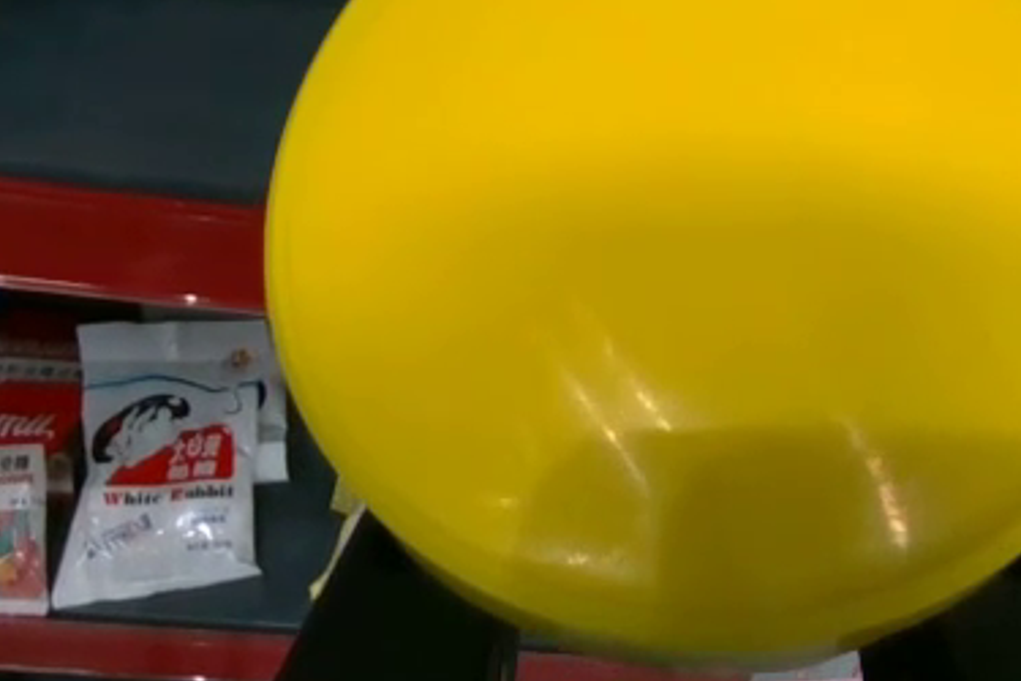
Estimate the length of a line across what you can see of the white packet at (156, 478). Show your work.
Actual size: about 20.1 cm
Endpoints: (156, 336), (156, 592)
Apparent size = 592 - 336 = 256 px
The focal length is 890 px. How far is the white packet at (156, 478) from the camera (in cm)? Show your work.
Distance = focal length * actual size / apparent size = 890 * 20.1 / 256 = 69.9 cm
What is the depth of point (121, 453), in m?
0.665
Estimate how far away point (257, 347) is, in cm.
73.3
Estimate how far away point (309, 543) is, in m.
0.684
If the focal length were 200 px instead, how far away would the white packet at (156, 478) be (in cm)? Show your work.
Distance = focal length * actual size / apparent size = 200 * 20.1 / 256 = 15.7 cm
